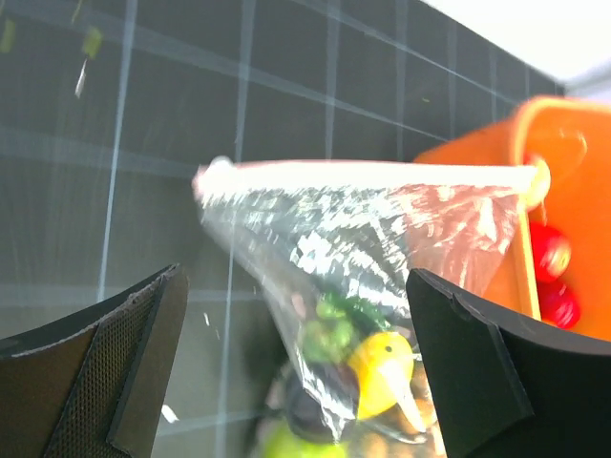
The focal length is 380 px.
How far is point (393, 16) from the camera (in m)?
0.484
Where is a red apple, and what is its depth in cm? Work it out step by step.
Pixel: (550, 245)
Edge pixels: (548, 226), (555, 279)
Size in pixels = sqrt((555 - 548)^2 + (279 - 226)^2) = 53 px
Actual size: about 7.3 cm
Distance = focal length * actual size / size in pixels = 380 * 7.3 / 53 = 52.3 cm
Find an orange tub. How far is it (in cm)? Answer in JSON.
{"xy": [565, 131], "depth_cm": 42.7}
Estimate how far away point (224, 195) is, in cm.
26.6
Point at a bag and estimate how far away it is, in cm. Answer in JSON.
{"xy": [331, 234], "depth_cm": 33.2}
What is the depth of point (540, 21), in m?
0.573
